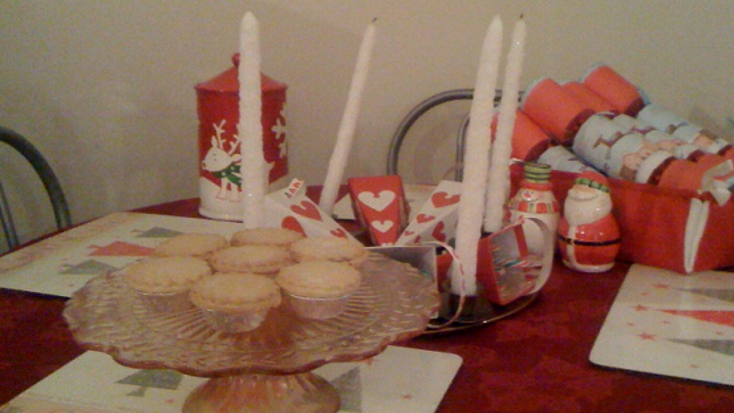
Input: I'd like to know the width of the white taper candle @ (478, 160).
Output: ~0.019 metres
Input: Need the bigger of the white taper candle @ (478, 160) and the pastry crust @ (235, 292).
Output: The white taper candle
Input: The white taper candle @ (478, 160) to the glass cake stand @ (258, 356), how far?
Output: ~0.291 metres
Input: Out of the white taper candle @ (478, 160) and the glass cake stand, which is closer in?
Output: The glass cake stand
